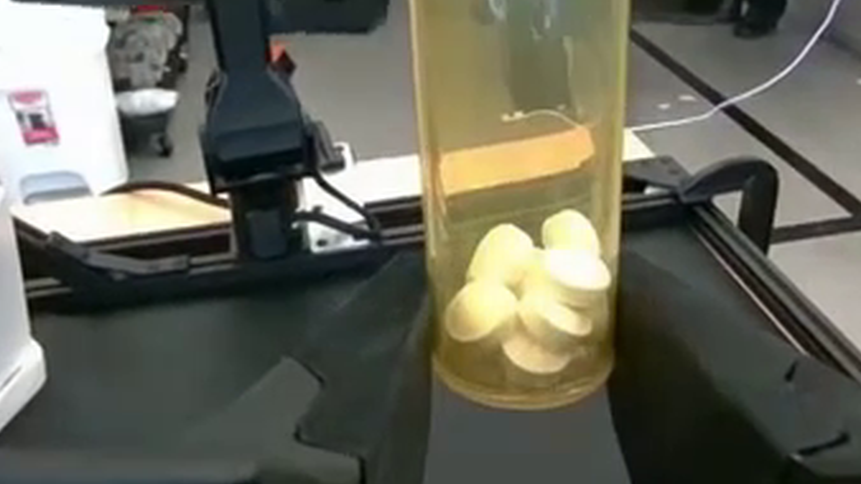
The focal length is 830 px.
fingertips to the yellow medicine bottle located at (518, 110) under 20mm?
No
